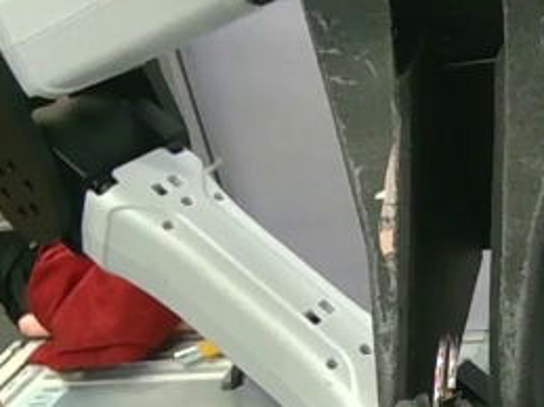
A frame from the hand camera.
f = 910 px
quick q: the surface at (x=351, y=122) under 0.1 m from the cam?
1: No 2: Yes
1
For the log: distance between the surface at (x=360, y=95) and the surface at (x=507, y=7)?
1: 0.03 m 2: 0.05 m
1
How far into the scene is the surface at (x=440, y=147), counting from the camera?
1: 0.27 m 2: 0.19 m 3: 0.13 m
2
